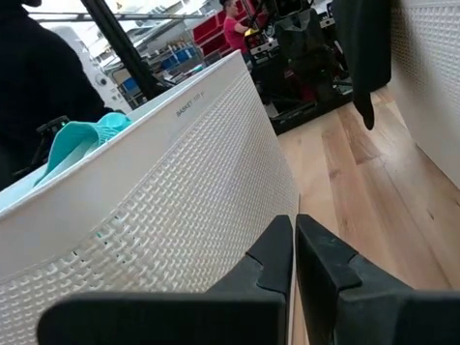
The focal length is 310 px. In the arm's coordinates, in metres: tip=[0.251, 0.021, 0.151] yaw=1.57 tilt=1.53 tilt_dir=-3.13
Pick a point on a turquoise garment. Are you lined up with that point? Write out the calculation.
Turquoise garment: pixel (80, 136)
Spot straight below the gripper: below the image
Error right in the image ≈ -0.179 m
Error up in the image ≈ 0.206 m
Image right, in the arm's axes = (cos(yaw), sin(yaw)) = (cos(1.57), sin(1.57)) = (0.001, 1.000)
Image up, in the arm's axes = (-sin(yaw), cos(yaw)) = (-1.000, 0.001)
Move = error right * image right + error up * image up = -0.179 * (0.001, 1.000) + 0.206 * (-1.000, 0.001) = (-0.206, -0.179) m
Goal = tip + move = (0.251, 0.021) + (-0.206, -0.179) = (0.045, -0.158) m
Length of the move = sqrt((-0.206)^2 + (-0.179)^2) = 0.273 m
Lined up (within 0.02 m)? 0.273 >= 0.02, so no
